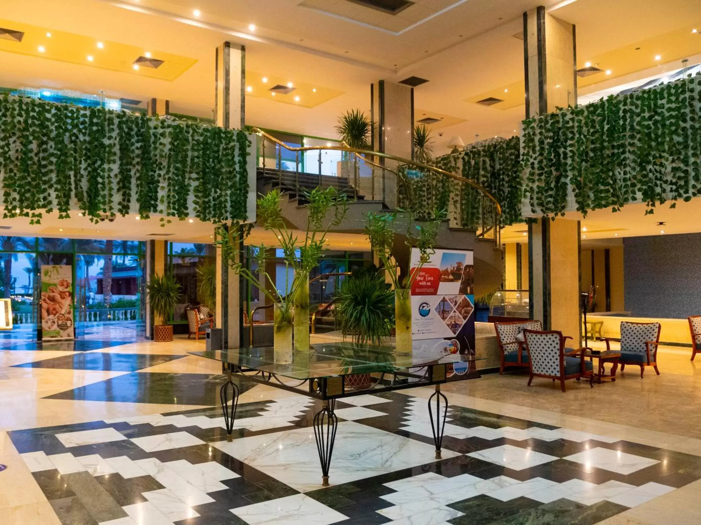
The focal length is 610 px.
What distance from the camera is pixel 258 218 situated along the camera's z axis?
1078 centimetres

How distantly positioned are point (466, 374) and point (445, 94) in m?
10.9

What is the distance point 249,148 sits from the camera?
10572mm

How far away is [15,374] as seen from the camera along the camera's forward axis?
10.5 meters

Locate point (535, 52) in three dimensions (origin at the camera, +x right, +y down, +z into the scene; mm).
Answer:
(3146, -3577, 10404)

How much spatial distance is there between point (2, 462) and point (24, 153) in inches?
194

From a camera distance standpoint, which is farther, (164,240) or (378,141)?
(164,240)

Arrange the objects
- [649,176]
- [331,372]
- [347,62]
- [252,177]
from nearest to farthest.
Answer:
1. [331,372]
2. [649,176]
3. [252,177]
4. [347,62]

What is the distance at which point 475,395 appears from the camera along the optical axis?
8.65 metres

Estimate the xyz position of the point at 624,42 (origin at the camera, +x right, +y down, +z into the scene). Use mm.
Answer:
(5351, -4319, 11997)

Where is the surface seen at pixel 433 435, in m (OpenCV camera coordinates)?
(0.82, 1.72, 6.04)

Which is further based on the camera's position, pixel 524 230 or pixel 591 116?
pixel 524 230

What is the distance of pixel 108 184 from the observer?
9205 millimetres

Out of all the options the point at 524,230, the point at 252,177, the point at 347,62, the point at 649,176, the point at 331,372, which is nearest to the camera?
the point at 331,372

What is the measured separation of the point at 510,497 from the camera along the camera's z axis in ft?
14.7

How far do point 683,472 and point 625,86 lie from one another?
1267 cm

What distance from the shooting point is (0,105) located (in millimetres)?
8382

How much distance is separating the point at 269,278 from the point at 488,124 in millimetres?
14018

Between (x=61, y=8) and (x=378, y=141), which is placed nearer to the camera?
(x=61, y=8)

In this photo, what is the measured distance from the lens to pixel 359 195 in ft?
36.9

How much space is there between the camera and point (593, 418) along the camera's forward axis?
7207 millimetres

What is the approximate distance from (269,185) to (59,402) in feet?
16.4

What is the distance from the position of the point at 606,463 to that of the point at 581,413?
219cm
